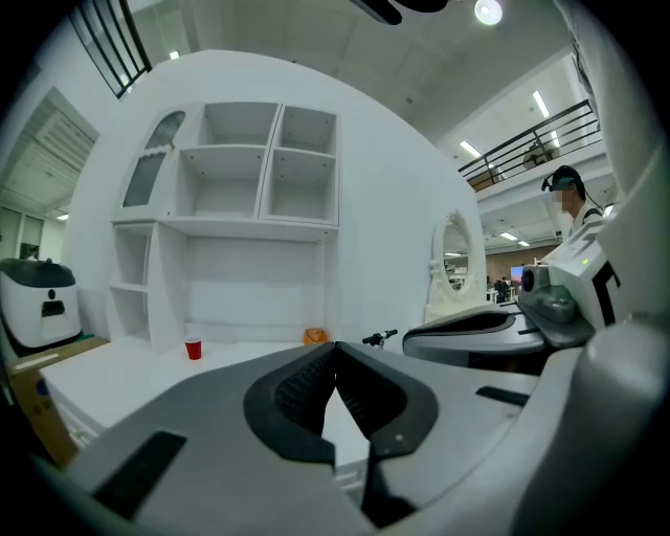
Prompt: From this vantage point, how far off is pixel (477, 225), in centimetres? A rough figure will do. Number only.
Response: 145

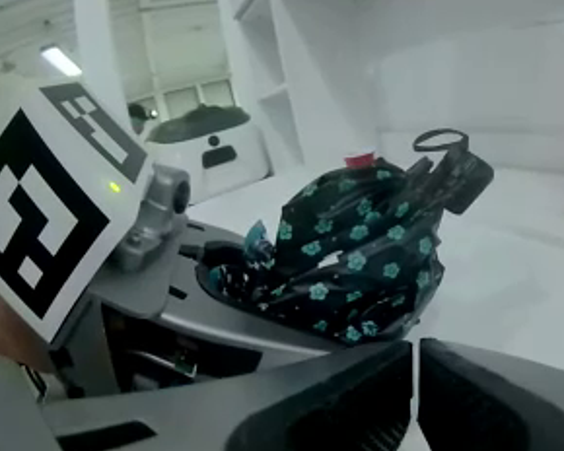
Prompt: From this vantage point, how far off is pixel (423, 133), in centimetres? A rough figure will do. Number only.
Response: 64

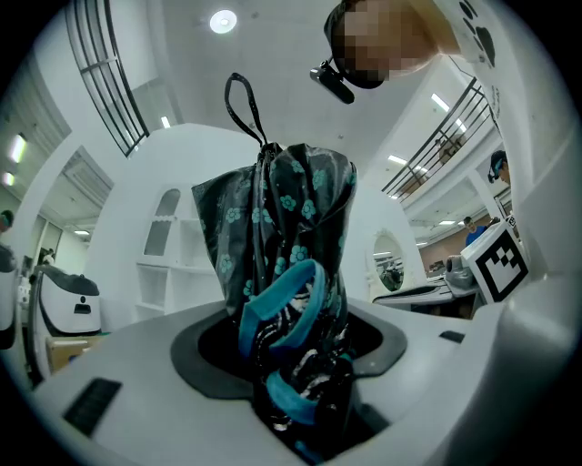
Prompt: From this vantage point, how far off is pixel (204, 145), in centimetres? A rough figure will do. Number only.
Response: 154

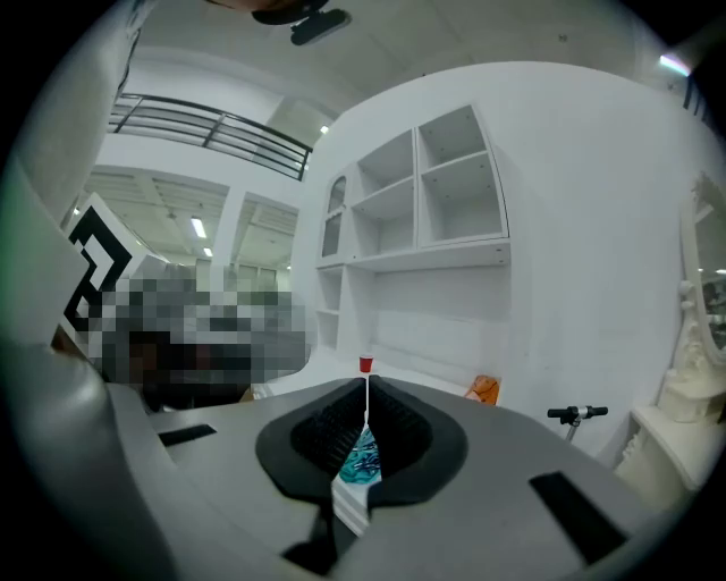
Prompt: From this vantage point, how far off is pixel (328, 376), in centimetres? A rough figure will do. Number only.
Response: 71

